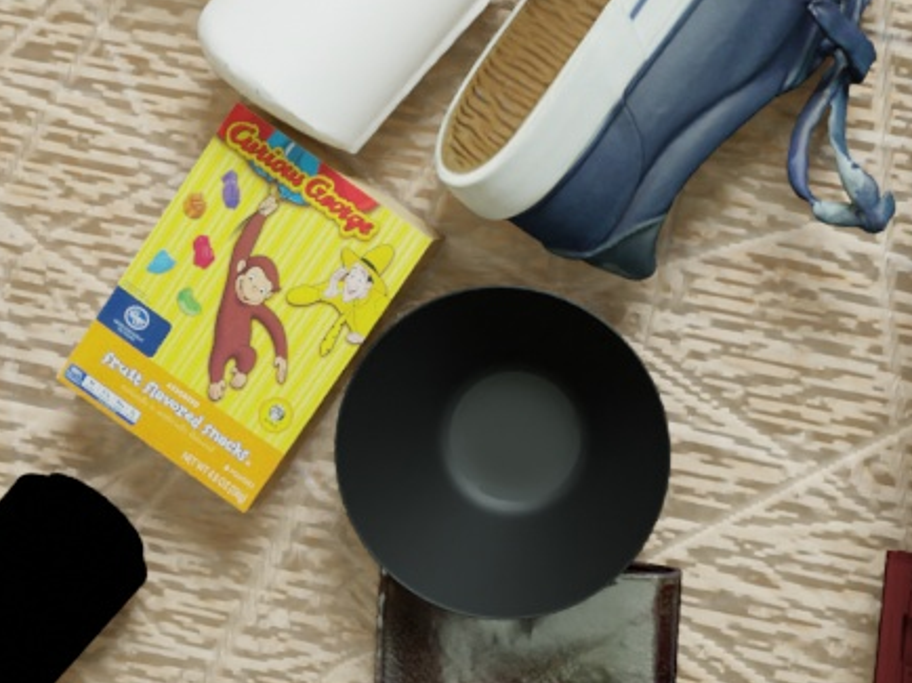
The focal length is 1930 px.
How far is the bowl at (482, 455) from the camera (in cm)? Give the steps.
Edges: (333, 449), (672, 449)
Actual size ≈ 12.8 cm
Size in the image = 672 - 333 = 339 px
Depth = focal length * actual size / size in the image = 1930 * 12.8 / 339 = 72.9 cm
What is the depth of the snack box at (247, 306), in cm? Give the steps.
Edges: (337, 169), (148, 445)
Actual size ≈ 12.8 cm
Size in the image = sqrt((337 - 148)^2 + (445 - 169)^2) = 335 px
Depth = focal length * actual size / size in the image = 1930 * 12.8 / 335 = 73.7 cm
